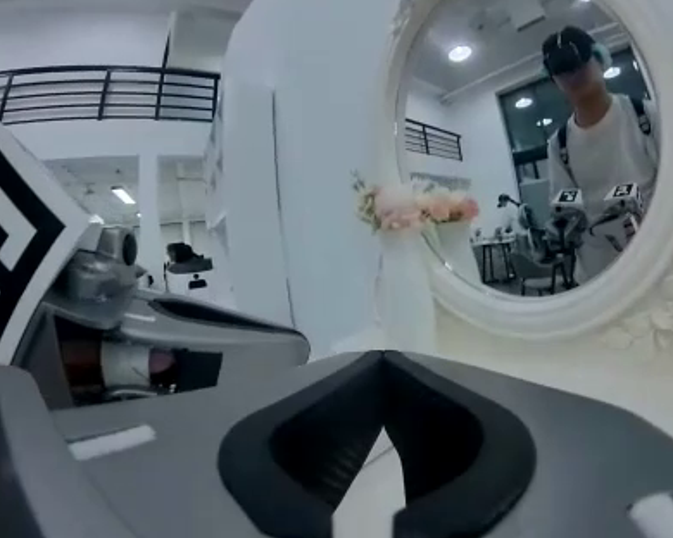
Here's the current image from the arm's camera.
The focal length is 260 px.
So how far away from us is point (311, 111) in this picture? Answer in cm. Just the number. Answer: 86
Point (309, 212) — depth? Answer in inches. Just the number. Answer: 38
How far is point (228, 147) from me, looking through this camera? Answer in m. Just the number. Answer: 1.13
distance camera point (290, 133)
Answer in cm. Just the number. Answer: 104
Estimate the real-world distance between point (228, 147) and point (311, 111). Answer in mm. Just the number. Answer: 495
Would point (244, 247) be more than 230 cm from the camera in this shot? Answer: no
